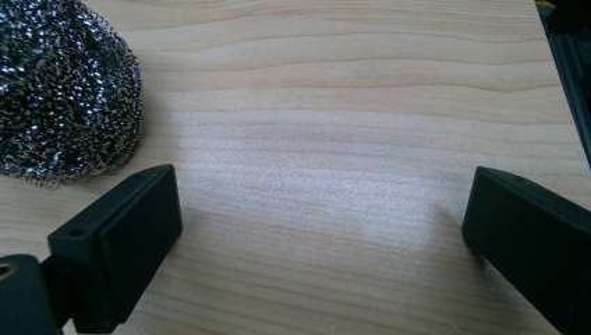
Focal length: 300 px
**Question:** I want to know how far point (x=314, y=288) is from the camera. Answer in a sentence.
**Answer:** The camera depth at point (x=314, y=288) is 3.7 in.

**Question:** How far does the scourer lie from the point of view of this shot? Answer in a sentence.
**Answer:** The scourer appears at a camera distance of 3.0 in.

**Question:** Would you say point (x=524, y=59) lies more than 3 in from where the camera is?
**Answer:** Yes.

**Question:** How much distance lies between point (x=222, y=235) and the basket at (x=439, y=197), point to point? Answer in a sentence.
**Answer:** I can't find the basket in this picture.

